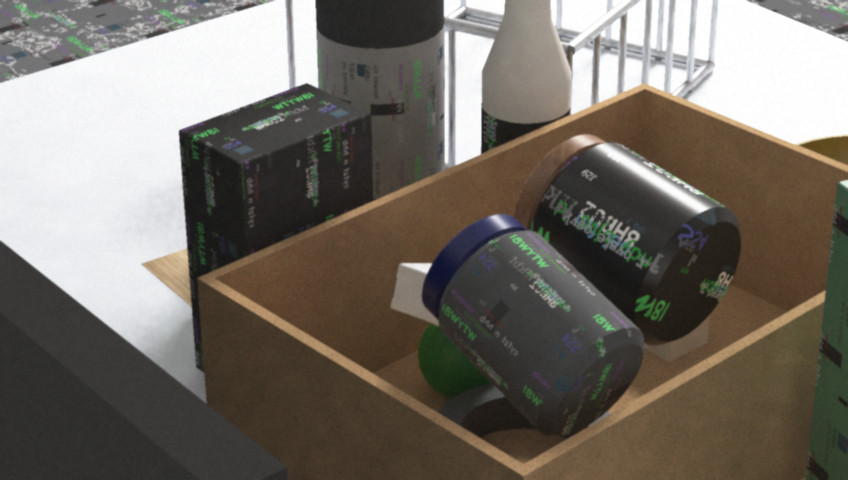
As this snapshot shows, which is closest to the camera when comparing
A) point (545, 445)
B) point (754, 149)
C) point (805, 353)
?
point (805, 353)

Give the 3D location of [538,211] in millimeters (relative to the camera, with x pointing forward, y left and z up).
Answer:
(1130, -65, 16)

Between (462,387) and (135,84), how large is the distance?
1.826 ft

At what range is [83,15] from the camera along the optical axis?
4016 millimetres

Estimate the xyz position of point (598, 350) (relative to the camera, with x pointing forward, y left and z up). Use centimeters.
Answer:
(100.7, -8.9, -5.6)

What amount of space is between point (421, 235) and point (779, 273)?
248 millimetres

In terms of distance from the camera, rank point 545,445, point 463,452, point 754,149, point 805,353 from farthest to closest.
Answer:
1. point 754,149
2. point 545,445
3. point 805,353
4. point 463,452

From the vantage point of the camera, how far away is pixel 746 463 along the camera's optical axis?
1104 mm

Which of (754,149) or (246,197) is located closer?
(246,197)

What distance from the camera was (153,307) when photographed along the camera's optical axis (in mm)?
1329

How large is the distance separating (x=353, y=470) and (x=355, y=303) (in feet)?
0.550

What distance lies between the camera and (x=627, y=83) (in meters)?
1.632

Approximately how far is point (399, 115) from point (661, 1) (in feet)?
1.271

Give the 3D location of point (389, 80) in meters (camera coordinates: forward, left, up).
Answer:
(1.327, 0.023, 0.107)

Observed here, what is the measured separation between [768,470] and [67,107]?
718mm

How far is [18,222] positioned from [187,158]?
0.967 ft

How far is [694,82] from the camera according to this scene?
5.294 ft

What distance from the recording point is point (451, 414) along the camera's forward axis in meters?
1.169

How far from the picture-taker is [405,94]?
1336mm

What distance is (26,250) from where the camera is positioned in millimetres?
1397

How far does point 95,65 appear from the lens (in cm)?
167.0

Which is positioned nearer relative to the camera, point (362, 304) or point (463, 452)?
point (463, 452)

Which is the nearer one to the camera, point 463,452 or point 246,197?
point 463,452
